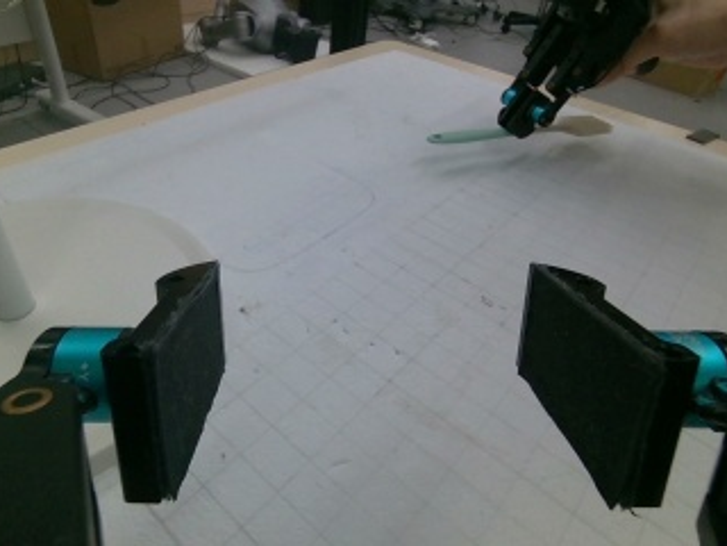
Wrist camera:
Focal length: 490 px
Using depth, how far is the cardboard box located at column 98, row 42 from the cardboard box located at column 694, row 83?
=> Around 2.933m, point to point.
